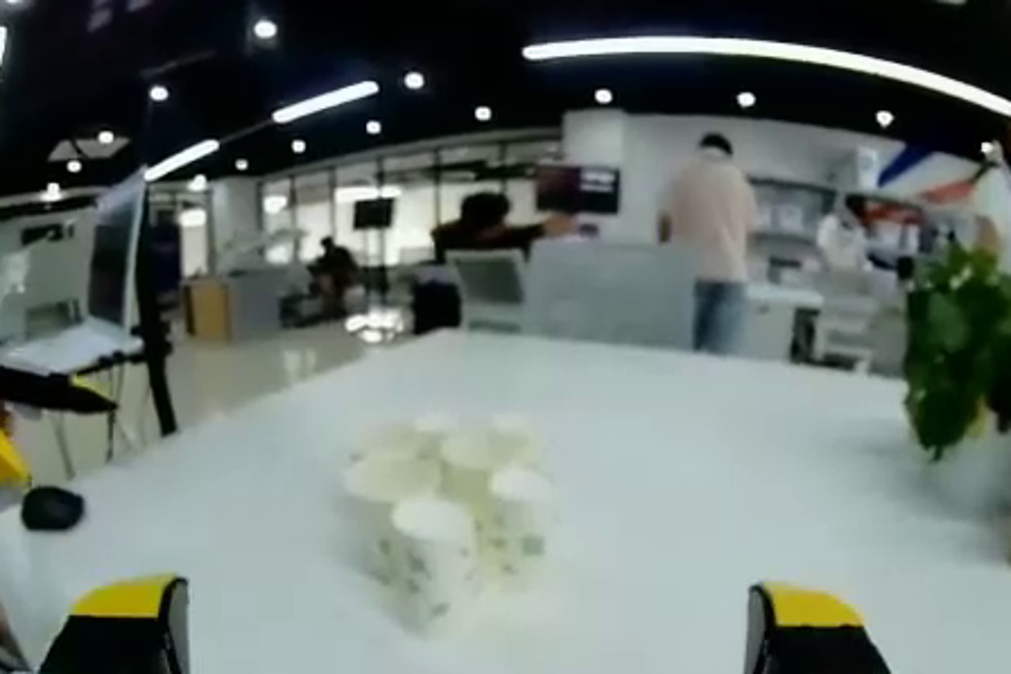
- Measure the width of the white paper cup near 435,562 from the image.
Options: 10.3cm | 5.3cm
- 5.3cm
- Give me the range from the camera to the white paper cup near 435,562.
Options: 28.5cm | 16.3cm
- 28.5cm
